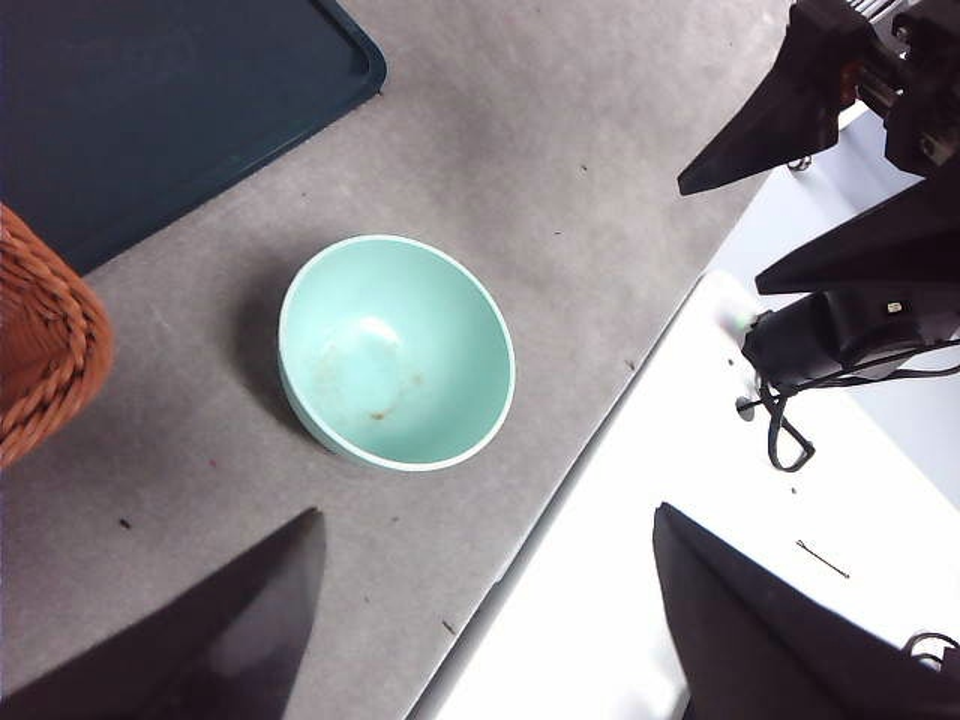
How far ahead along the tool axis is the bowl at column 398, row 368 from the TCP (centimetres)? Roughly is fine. Roughly 25 centimetres.
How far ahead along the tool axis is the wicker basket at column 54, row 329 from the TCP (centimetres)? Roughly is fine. Roughly 14 centimetres.
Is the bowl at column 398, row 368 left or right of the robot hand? Left.
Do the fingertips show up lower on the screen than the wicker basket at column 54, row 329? Yes.
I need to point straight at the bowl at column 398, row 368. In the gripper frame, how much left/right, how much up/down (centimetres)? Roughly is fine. Left by 5 centimetres and down by 7 centimetres.
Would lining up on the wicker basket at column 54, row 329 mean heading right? No.
